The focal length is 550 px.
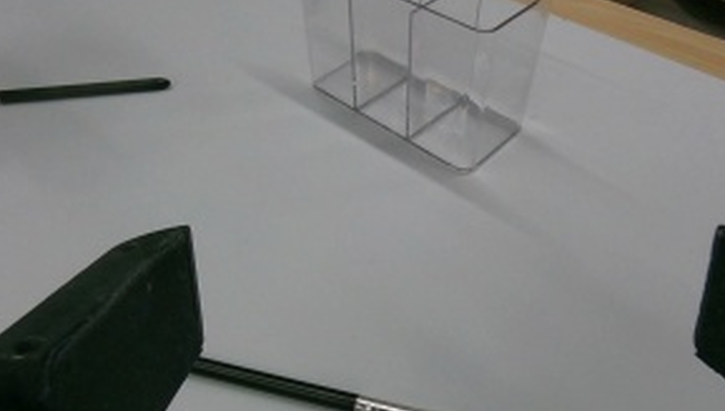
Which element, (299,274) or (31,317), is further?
(299,274)

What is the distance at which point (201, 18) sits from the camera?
420 millimetres

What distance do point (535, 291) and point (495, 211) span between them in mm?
51

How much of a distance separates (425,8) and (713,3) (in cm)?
186.9

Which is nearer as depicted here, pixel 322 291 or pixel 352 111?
pixel 322 291

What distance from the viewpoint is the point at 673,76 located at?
0.355m

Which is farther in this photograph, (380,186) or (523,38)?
(380,186)

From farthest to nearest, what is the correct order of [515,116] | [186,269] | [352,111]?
1. [352,111]
2. [515,116]
3. [186,269]

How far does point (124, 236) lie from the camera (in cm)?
27.5

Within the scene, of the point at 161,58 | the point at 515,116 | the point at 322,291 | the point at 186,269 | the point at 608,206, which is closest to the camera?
the point at 186,269

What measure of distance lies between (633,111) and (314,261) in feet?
0.728

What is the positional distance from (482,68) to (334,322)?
13.2cm

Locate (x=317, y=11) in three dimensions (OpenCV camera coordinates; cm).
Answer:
(-2.5, -10.9, 30.9)

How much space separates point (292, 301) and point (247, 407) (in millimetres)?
49

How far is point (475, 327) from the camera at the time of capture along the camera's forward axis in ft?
0.761

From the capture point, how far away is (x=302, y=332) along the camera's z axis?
23.4 centimetres

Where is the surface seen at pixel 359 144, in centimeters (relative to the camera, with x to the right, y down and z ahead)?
(-0.1, -3.5, 31.7)

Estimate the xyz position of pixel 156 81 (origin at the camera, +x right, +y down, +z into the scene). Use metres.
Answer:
(-0.130, -0.079, 0.356)

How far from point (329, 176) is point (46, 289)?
14.3 cm

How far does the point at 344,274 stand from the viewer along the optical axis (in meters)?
0.254

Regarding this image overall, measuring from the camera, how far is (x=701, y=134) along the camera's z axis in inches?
12.38

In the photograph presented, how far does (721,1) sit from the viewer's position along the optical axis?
1669 millimetres

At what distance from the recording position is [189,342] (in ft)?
0.292
